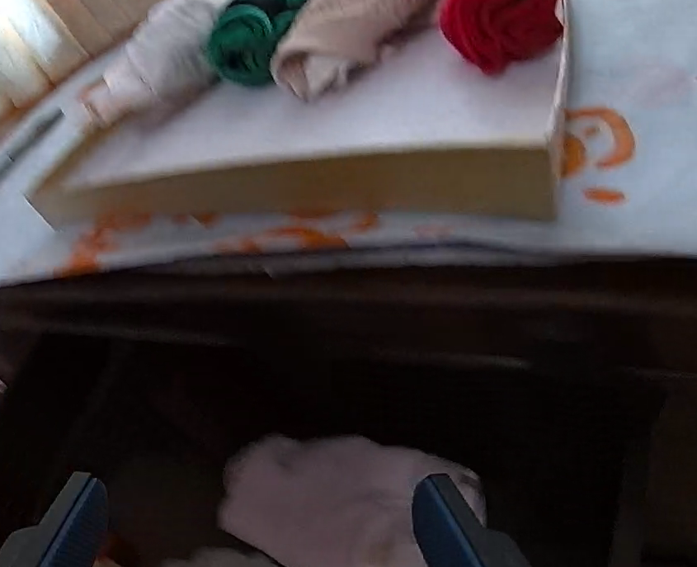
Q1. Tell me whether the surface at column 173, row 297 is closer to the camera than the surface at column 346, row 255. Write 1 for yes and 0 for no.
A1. 0

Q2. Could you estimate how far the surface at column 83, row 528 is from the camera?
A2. 8.4 cm.

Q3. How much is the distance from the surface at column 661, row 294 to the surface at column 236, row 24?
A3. 29.3 cm.

